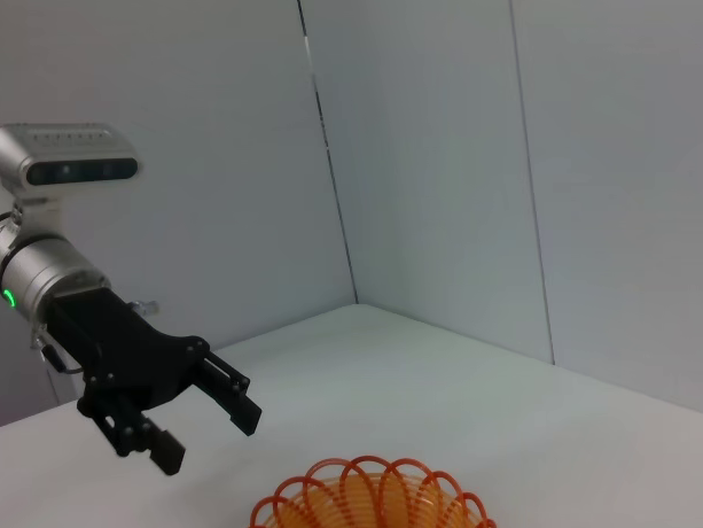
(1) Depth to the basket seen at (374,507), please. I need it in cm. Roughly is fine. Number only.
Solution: 45
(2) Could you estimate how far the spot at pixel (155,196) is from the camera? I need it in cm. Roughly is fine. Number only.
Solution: 87
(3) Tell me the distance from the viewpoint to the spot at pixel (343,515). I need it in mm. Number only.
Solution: 454
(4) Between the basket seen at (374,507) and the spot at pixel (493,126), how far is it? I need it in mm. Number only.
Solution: 365
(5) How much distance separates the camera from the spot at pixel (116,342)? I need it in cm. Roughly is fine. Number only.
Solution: 44
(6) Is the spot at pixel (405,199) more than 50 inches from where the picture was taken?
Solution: nope
